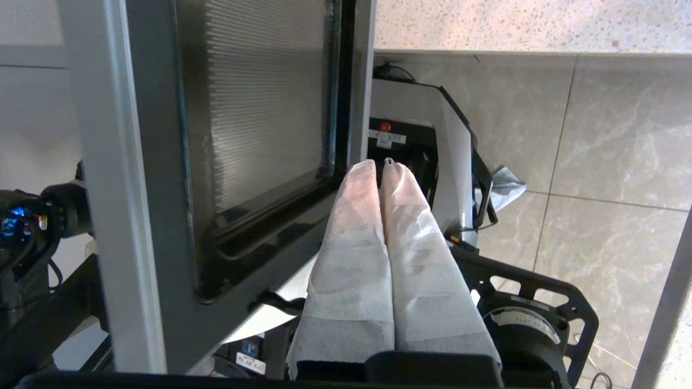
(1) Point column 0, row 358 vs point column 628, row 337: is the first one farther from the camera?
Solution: no
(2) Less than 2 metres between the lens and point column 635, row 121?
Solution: yes
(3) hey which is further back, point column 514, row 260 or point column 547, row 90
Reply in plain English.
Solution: I think point column 514, row 260.
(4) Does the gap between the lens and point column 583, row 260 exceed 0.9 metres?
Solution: yes
